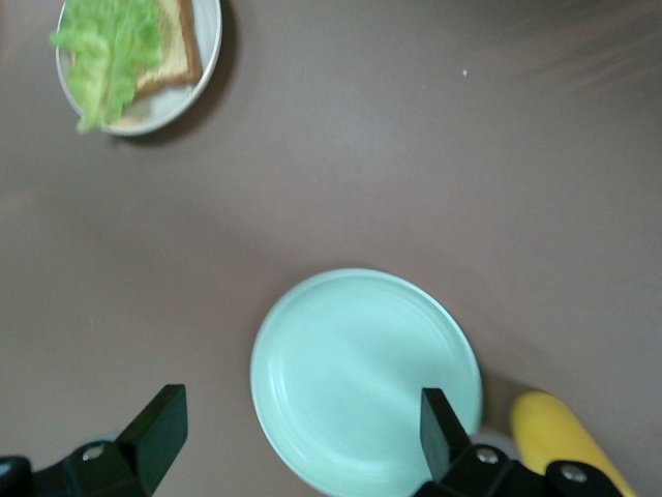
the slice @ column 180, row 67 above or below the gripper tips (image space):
Above
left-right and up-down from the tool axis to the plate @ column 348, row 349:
2.6 cm to the right, 5.2 cm down
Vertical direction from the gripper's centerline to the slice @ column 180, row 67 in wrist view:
Up
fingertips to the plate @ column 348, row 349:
20.1 cm
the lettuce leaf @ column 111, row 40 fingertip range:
41.9 cm
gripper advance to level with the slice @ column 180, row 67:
25.8 cm
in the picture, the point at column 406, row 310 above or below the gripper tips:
Above
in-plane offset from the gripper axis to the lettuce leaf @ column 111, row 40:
21.1 cm to the left, 24.2 cm up
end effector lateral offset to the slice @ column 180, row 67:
13.9 cm to the left
